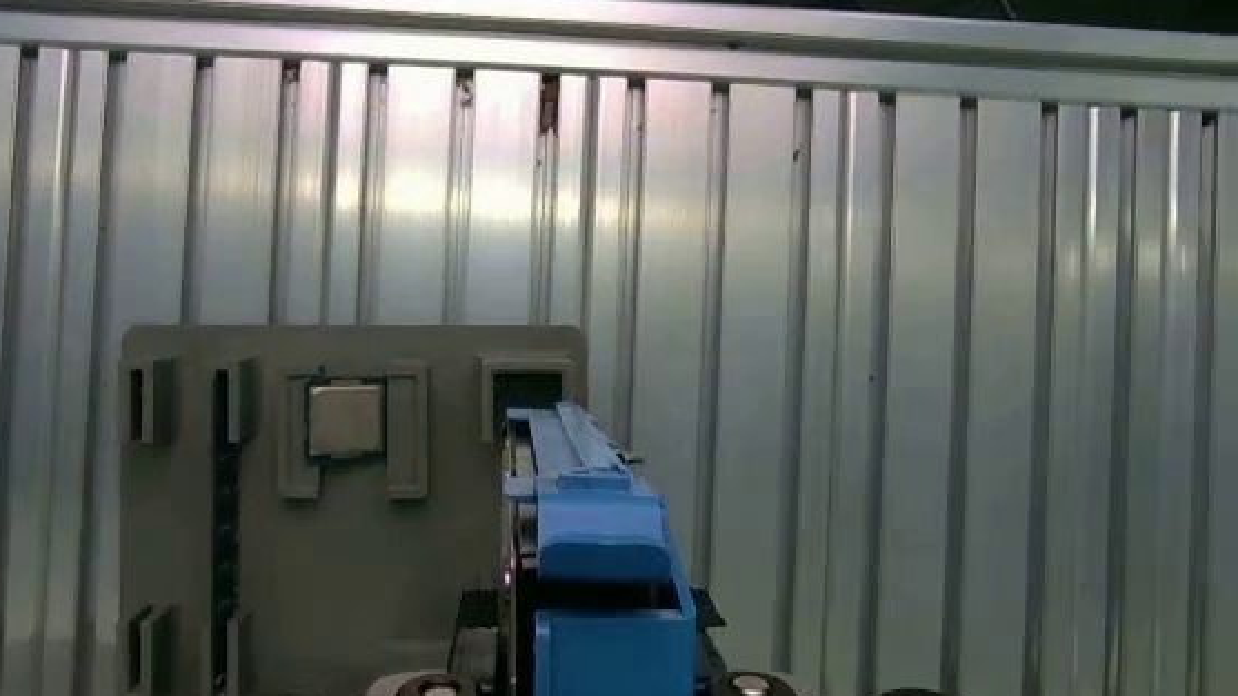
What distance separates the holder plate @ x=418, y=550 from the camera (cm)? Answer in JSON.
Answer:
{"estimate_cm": 39.4}
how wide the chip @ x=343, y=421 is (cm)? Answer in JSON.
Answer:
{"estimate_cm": 3.3}
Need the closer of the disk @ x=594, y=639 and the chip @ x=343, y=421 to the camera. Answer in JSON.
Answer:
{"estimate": "disk"}
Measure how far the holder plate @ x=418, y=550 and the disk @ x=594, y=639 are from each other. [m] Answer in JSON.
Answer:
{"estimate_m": 0.295}
